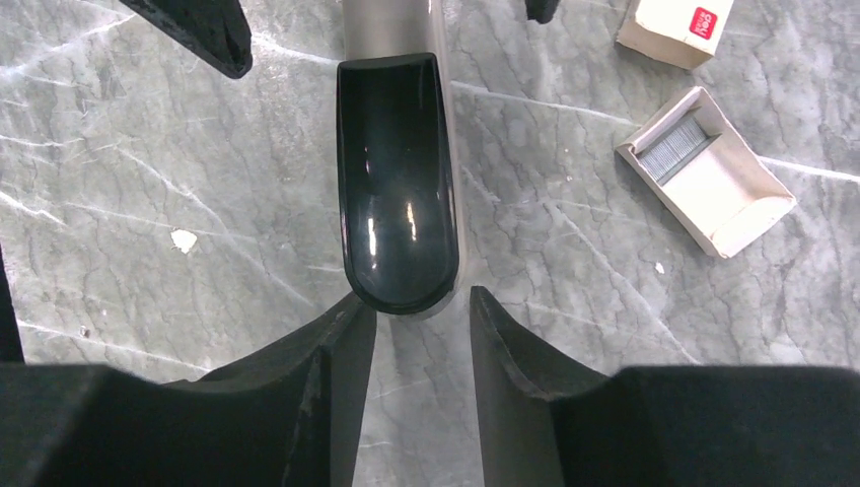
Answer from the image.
**The cardboard box at x=721, y=192 — left of the gripper or not?
A: No B: Yes**
A

**How much further along its pointing direction must the tool tip go to reach the level of the cardboard box at x=721, y=192?
A: 5.1cm B: 3.4cm**
B

